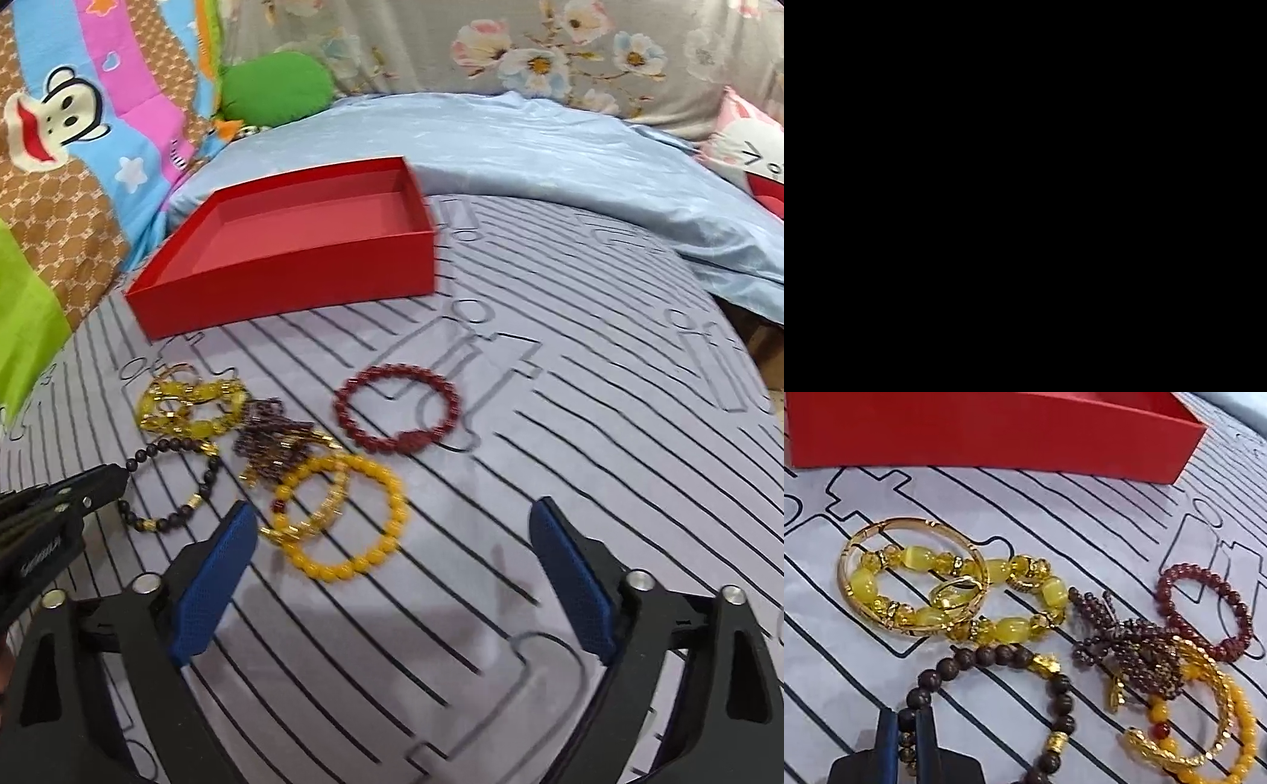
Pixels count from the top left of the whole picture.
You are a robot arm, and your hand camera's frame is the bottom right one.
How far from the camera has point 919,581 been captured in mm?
171

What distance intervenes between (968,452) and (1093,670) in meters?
0.124

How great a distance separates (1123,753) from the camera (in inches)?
6.20

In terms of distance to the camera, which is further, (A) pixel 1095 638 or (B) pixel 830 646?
(A) pixel 1095 638

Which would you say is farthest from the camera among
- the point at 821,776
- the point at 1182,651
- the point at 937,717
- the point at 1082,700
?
the point at 1182,651

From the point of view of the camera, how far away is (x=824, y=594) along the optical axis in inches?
6.00

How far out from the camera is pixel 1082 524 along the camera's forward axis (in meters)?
0.226

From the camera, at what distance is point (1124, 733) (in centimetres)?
16.0

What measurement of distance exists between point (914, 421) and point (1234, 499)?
0.252 metres

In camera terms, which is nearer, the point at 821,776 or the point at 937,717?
the point at 821,776

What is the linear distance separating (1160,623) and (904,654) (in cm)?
12.2

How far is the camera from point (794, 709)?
0.406 feet

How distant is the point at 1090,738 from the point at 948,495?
12.9cm

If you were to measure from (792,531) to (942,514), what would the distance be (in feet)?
0.227

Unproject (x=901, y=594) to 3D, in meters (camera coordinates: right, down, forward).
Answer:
(-0.048, 0.002, 0.165)

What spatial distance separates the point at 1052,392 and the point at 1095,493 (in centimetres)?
12.5

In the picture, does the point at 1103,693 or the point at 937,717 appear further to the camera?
the point at 1103,693

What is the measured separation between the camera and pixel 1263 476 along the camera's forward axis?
1.246 ft

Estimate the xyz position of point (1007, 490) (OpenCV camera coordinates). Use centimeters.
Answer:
(-0.8, -5.0, 22.2)

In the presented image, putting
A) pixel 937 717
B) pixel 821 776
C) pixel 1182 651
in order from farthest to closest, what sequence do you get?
pixel 1182 651
pixel 937 717
pixel 821 776

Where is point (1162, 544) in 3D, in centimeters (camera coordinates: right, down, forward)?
(8.0, -2.5, 24.1)

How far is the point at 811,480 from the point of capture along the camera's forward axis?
0.186 metres

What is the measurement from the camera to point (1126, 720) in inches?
6.56
